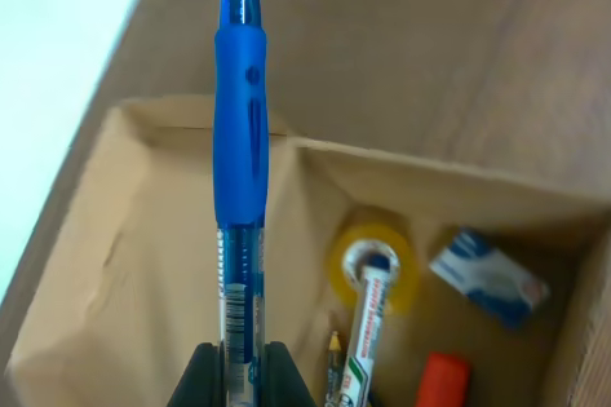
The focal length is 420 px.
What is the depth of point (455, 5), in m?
0.289
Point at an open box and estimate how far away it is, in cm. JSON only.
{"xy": [131, 279], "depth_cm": 27.3}
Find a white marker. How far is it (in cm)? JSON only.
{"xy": [362, 343], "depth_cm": 23.3}
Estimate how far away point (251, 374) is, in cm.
8.1
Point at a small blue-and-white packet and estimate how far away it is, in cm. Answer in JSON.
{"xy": [490, 278], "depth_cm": 22.4}
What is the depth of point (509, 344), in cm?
22.5
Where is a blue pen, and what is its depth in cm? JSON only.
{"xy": [242, 136], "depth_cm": 8.1}
